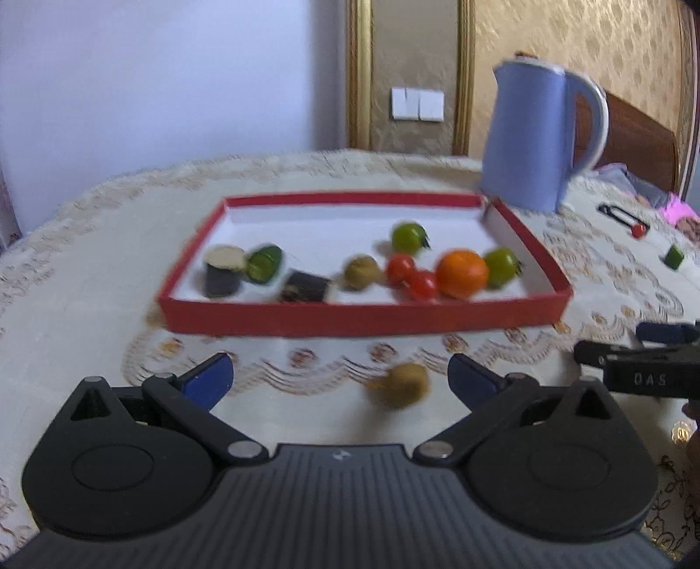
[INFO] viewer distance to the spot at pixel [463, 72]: 32 inches.
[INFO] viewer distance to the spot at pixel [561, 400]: 3 inches.
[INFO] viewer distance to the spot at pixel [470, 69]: 32 inches.
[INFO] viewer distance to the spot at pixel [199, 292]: 10 inches.
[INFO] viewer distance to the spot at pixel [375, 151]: 36 inches.
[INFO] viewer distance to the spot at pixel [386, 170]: 22 inches.
